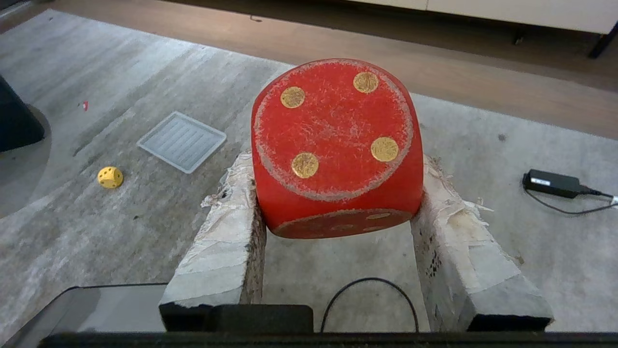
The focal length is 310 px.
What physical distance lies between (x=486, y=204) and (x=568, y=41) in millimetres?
881

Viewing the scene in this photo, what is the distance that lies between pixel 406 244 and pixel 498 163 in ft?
1.236

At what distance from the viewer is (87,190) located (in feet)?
3.127

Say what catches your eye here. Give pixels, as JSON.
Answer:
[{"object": "red die", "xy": [336, 144]}]

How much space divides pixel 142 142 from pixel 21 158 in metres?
0.440

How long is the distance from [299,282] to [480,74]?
0.963 metres

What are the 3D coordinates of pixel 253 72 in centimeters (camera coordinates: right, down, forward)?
(-22.2, -41.3, 123.7)

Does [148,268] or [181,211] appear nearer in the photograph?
[148,268]

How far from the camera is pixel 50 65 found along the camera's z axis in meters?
1.446

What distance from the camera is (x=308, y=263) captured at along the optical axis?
2.436ft

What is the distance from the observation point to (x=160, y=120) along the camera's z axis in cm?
111.8

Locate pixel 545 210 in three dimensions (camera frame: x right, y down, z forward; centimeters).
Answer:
(59.6, 8.7, 76.8)

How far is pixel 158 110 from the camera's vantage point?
115.3cm

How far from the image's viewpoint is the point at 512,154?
0.870 meters

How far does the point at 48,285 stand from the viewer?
777mm

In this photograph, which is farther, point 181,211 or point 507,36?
point 507,36

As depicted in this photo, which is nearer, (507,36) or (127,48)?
(507,36)

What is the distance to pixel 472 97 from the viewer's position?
1033 millimetres
